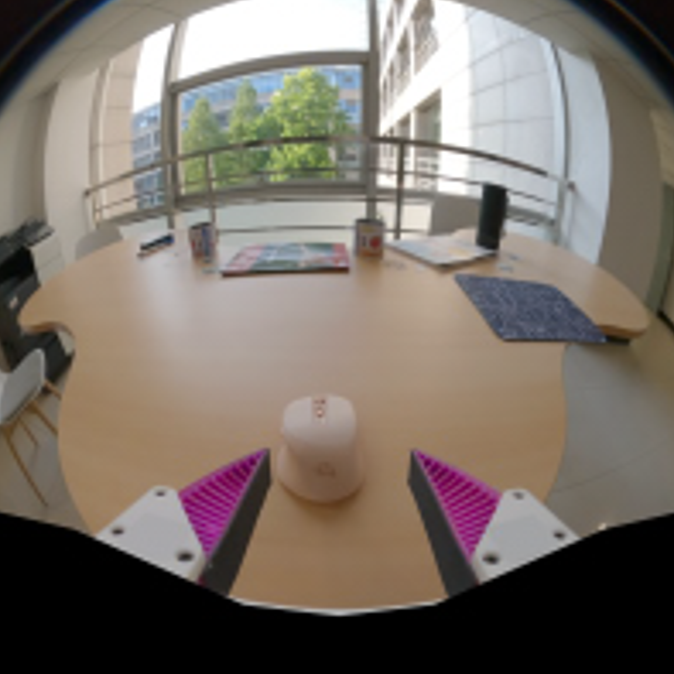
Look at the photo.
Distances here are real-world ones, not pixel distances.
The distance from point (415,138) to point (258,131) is one hundred five centimetres.
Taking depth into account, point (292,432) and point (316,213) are one hundred ninety-six centimetres apart.
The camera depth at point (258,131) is one hundred sixty-three centimetres.
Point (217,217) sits one hundred ninety-six centimetres from the camera.
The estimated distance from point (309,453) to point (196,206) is two hundred twenty-eight centimetres.
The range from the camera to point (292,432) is twenty-two centimetres.
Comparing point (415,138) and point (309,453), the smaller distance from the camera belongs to point (309,453).
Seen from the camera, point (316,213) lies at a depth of one hundred ninety-five centimetres.
